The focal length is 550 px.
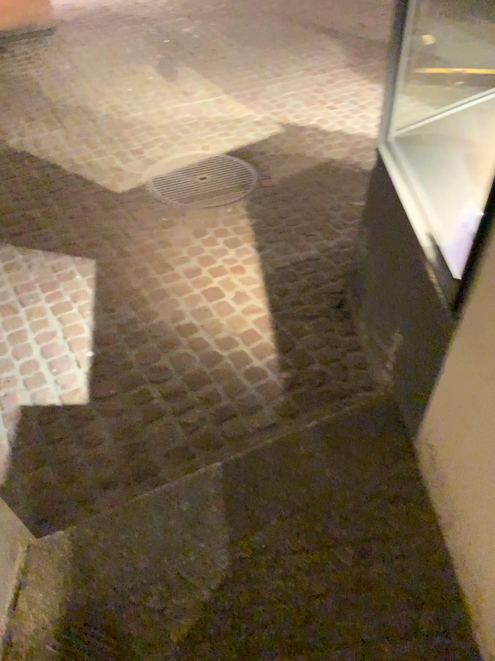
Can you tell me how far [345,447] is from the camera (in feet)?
6.14

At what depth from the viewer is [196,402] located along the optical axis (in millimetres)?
2168

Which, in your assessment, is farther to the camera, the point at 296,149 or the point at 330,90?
the point at 330,90

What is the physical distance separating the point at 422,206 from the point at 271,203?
1.62 meters

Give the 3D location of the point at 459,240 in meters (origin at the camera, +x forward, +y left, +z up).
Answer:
(1.59, -0.62, 0.24)

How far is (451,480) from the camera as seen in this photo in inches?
61.3

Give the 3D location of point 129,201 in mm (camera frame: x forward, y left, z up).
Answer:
(3279, 705, 733)

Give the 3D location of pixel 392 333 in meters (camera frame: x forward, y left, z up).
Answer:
(2.12, -0.56, -0.04)

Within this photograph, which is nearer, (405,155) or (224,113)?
(405,155)

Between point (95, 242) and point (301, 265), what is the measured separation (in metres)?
1.12

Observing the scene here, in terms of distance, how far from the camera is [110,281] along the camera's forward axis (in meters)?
2.73

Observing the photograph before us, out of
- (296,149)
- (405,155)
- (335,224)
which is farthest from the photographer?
(296,149)

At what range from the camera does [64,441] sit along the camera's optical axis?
204 cm

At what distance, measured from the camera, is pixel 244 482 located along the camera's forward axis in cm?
178

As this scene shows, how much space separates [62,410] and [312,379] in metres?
1.00

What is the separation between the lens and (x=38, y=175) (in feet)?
11.5

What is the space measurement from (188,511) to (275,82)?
407 centimetres

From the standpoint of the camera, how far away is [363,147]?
3855 millimetres

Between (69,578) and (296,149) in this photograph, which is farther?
(296,149)

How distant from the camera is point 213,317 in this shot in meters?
2.54

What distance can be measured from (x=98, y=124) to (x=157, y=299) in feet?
6.87

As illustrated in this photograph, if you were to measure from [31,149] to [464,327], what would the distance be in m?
3.31

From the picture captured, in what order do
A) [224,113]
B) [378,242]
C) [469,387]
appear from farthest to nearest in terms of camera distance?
[224,113]
[378,242]
[469,387]
